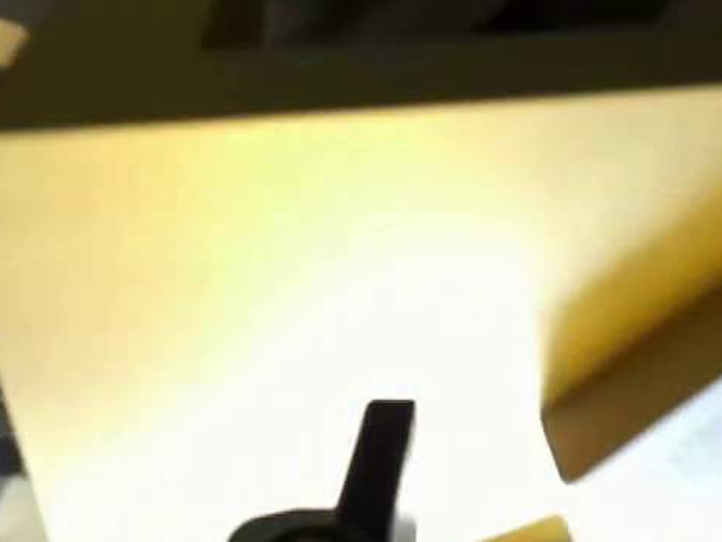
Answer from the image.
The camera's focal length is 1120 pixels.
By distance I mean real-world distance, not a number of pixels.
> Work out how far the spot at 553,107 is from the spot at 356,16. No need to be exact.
12 inches
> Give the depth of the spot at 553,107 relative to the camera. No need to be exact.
10 inches
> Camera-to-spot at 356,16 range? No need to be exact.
21 inches
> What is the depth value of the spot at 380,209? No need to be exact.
10 inches
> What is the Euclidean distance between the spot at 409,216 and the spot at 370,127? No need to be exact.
1 inch
